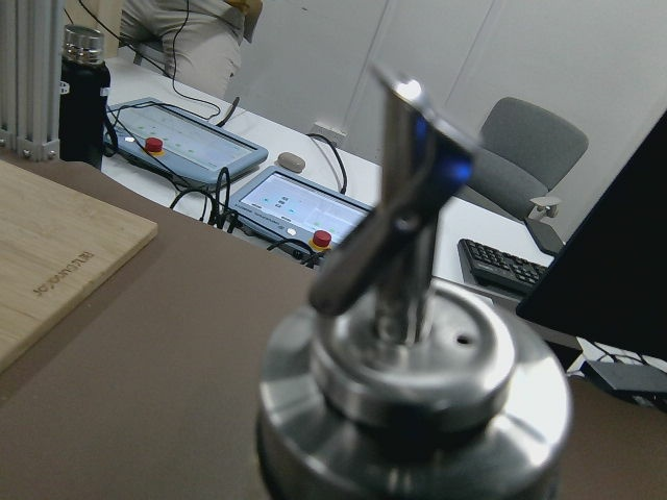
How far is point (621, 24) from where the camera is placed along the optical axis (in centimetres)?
195.2

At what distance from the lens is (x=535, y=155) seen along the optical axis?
6.502 feet

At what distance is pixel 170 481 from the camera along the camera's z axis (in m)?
0.319

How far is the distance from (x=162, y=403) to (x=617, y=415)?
47.4 cm

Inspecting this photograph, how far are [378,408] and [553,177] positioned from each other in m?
2.000

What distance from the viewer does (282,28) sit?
2.246 metres

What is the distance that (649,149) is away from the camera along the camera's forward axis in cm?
44.7

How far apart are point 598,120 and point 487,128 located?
524 mm

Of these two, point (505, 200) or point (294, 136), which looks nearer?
point (294, 136)

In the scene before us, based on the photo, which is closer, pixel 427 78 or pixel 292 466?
pixel 292 466

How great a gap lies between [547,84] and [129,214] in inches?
82.70

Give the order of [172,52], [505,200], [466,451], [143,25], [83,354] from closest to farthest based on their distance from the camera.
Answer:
1. [466,451]
2. [83,354]
3. [172,52]
4. [143,25]
5. [505,200]

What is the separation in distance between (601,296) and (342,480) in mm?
491

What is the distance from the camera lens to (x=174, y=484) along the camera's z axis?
0.319m

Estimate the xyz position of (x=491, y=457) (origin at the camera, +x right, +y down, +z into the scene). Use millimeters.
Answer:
(54, 73, 167)

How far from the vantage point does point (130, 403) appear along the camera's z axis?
356mm

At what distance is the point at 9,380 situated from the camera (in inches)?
13.37

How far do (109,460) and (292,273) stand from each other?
0.276 m

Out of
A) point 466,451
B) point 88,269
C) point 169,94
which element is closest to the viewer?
point 466,451

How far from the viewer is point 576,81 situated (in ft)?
6.870

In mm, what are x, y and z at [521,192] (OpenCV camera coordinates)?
(758, -229, 1957)

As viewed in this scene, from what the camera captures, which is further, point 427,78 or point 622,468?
point 427,78

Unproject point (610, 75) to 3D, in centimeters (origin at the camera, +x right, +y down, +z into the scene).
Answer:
(117.7, -74.0, 205.3)
